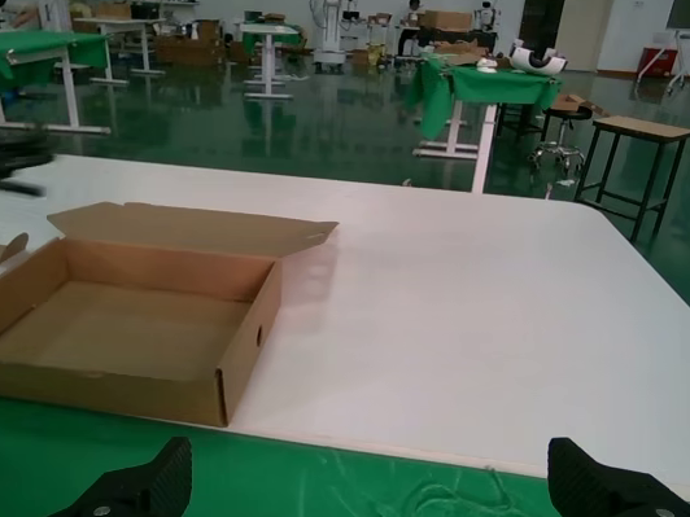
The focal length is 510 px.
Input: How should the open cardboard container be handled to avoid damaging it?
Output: Grip its side walls gently
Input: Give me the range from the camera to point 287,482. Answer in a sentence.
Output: I'd say 35.8 centimeters.
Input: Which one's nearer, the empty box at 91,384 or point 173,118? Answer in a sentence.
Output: It looks like the empty box at 91,384 is nearer.
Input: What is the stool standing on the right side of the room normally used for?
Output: It is normally used as a seat for one person.
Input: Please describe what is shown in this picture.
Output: An open, empty cardboard box rests on a white table with a green covering along the near edge, in a large room with a green floor, further tables and stools.
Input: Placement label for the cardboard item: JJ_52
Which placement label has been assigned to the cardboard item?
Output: JJ_52
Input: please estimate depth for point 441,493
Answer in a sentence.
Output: Point 441,493 sits about 35.6 centimeters away.
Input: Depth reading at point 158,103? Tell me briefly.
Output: Maybe 488.1 centimeters.
